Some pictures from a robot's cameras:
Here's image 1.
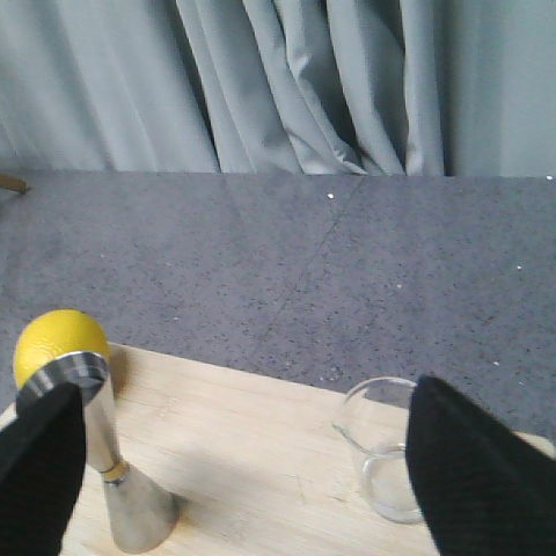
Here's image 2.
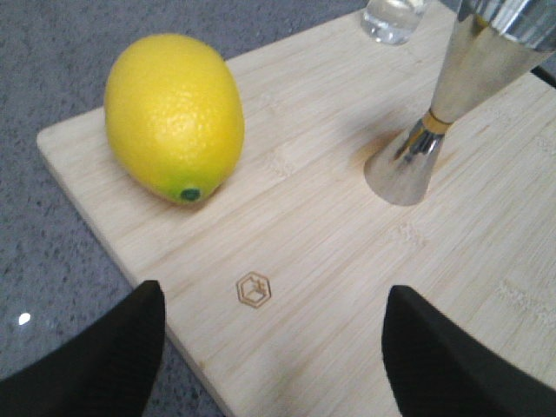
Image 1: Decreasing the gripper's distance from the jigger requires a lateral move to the left.
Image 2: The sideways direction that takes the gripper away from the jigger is left.
